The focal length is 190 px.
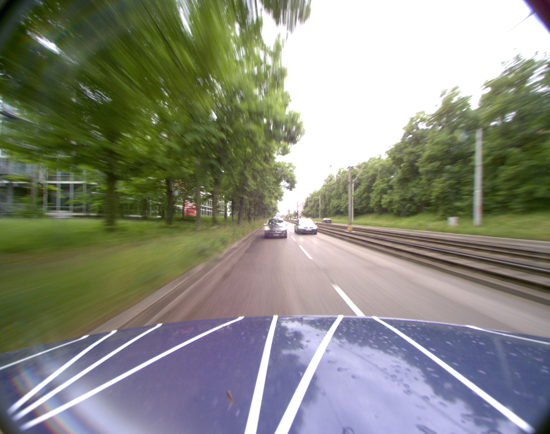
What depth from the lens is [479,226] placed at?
18.7m

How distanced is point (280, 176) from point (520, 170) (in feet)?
71.1

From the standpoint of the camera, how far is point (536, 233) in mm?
14255

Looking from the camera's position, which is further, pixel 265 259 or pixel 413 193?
pixel 413 193

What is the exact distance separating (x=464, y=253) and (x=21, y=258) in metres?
17.1

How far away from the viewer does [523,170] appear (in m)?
17.3

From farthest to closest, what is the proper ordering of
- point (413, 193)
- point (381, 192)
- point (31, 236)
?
point (381, 192) → point (413, 193) → point (31, 236)

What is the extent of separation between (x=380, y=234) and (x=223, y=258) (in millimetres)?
16291

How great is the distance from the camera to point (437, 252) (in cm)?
830

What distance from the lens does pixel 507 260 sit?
7325mm

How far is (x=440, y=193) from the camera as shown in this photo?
2423 cm

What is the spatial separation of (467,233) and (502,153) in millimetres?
8838

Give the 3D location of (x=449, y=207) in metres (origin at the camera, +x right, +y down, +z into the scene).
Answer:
(21.36, -1.43, 23.84)

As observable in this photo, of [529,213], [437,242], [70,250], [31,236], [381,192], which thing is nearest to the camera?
[70,250]

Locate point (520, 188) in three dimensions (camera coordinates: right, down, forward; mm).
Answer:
(22139, -2809, 17514)

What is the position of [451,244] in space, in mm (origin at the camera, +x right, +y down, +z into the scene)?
(10317, 1496, 11336)

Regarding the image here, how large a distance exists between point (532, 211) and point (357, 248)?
19598mm

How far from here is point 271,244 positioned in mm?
11843

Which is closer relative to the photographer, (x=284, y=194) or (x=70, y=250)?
(x=70, y=250)

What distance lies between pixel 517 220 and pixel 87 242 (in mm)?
30790

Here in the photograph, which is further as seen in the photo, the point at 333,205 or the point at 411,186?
the point at 333,205

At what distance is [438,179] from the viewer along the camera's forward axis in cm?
2547

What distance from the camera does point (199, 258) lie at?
247 inches
